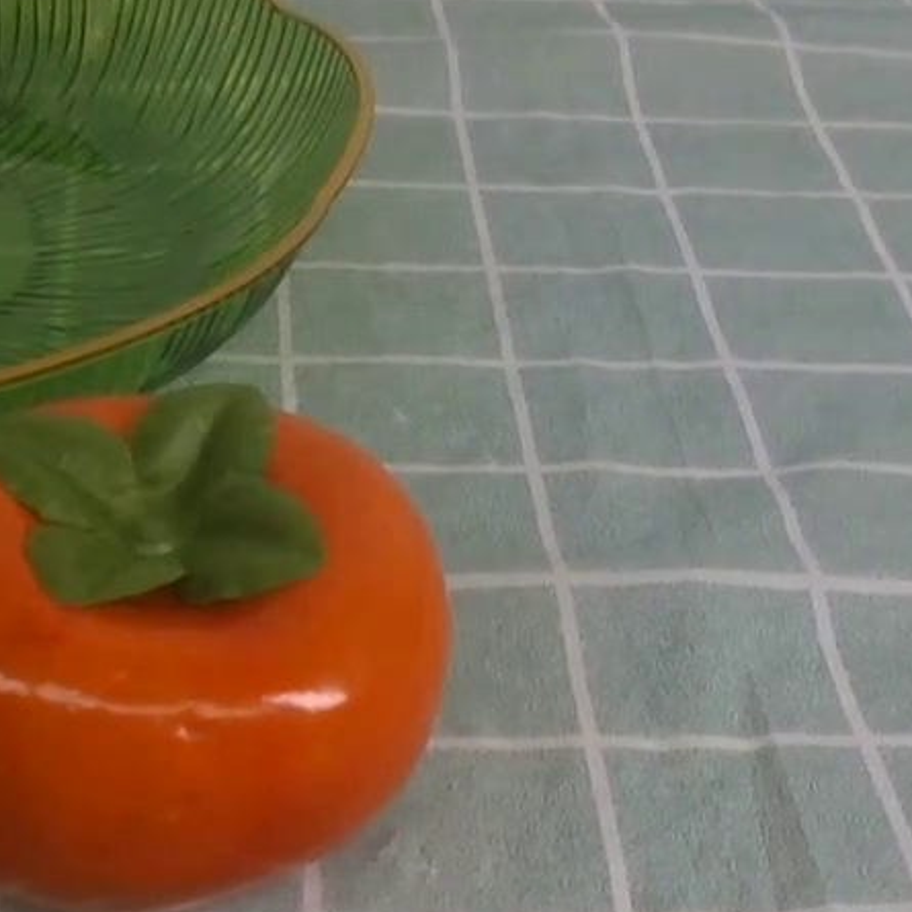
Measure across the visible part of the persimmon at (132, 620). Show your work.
Real span ≈ 7.6 cm
Edge pixels: (77, 401), (203, 902)
Span in the image = √((203 - 77)² + (902 - 401)²) = 517 px
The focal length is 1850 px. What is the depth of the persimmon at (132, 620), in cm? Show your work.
Distance = focal length × real span / span in the image = 1850 × 7.6 / 517 = 27.2 cm
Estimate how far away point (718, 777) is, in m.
0.307
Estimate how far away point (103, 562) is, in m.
0.248
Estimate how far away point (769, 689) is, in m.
0.325
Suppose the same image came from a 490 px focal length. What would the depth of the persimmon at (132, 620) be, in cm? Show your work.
Distance = focal length × real span / span in the image = 490 × 7.6 / 517 = 7.2 cm
